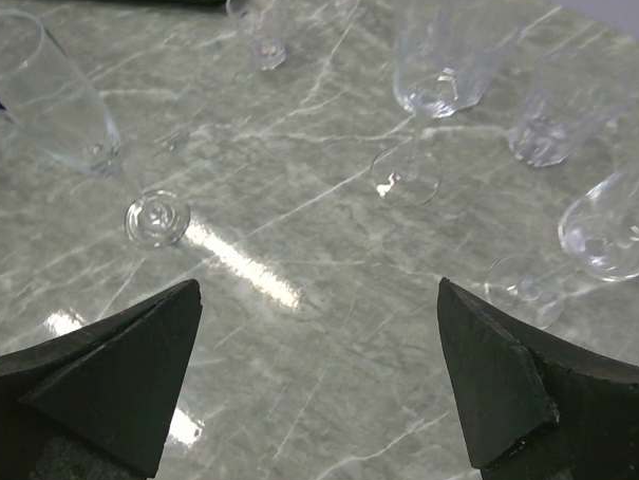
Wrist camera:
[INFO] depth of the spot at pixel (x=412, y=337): 373 mm
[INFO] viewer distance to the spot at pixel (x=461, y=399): 119 mm
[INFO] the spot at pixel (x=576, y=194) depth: 421 mm
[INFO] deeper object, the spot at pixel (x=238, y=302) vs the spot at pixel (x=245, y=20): the spot at pixel (x=245, y=20)
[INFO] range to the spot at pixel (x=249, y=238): 416 mm
